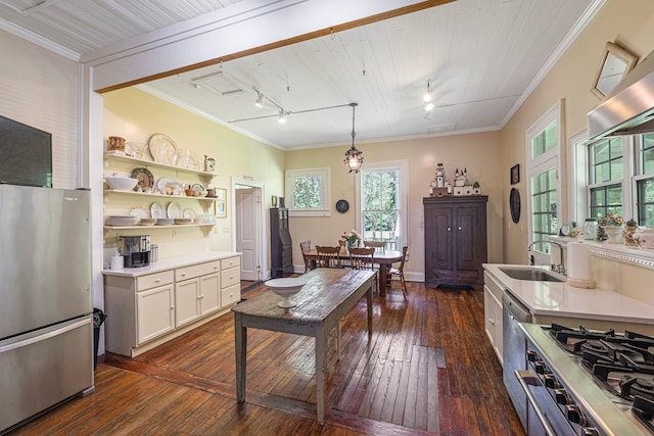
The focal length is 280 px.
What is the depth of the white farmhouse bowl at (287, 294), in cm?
208.6
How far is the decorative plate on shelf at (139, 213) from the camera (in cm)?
345.9
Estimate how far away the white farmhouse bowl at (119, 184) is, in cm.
307.3
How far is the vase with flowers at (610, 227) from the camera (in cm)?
204.1
